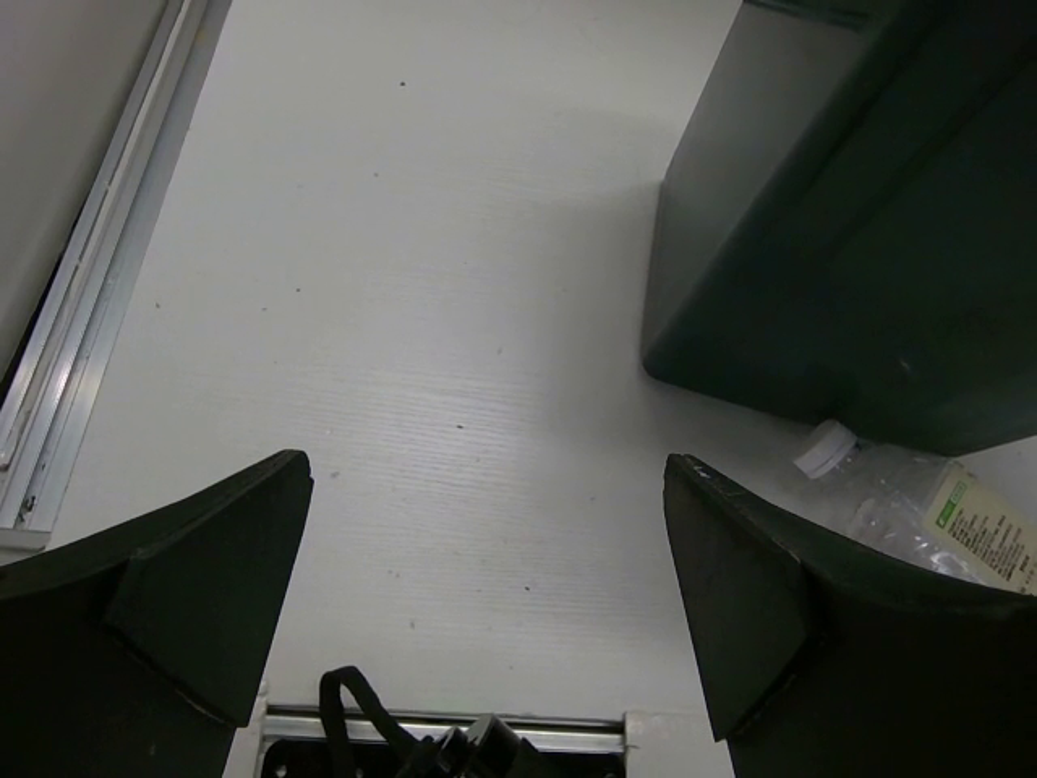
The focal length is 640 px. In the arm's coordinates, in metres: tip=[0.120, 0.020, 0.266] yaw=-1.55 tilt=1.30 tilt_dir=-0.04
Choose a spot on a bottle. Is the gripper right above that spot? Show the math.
Bottle: pixel (898, 501)
Going straight down, the gripper lands at: (418, 593)
Error right in the image ≈ 0.291 m
Error up in the image ≈ 0.054 m
Image right, in the arm's axes = (cos(yaw), sin(yaw)) = (cos(-1.55), sin(-1.55)) = (0.021, -1.000)
Image up, in the arm's axes = (-sin(yaw), cos(yaw)) = (1.000, 0.021)
Move = error right × image right + error up × image up = 0.291 × (0.021, -1.000) + 0.054 × (1.000, 0.021) = (0.060, -0.290) m
Goal = tip + move = (0.120, 0.020) + (0.060, -0.290) = (0.180, -0.270) m
Length of the move = √(0.060² + (-0.290)²) = 0.296 m
Lined up (within 0.02 m)? 0.296 ≥ 0.02, so no
